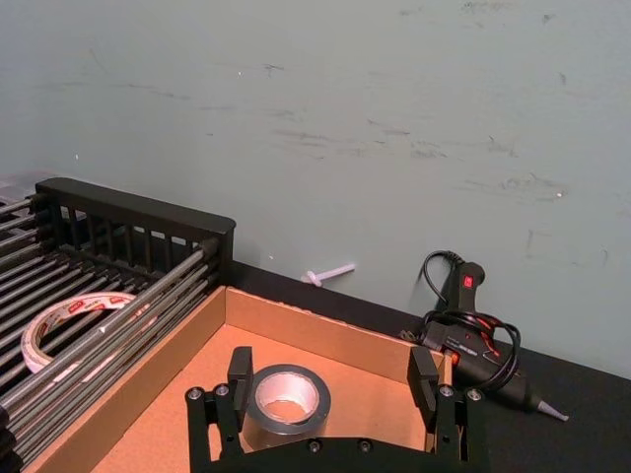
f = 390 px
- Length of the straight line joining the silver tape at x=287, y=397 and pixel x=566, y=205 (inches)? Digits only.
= 10.9
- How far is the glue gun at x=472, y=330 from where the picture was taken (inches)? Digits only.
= 12.7
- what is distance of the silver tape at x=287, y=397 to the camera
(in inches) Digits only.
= 11.3
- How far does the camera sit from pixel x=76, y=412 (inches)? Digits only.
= 8.5
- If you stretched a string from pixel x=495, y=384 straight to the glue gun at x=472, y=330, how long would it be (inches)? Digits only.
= 1.8
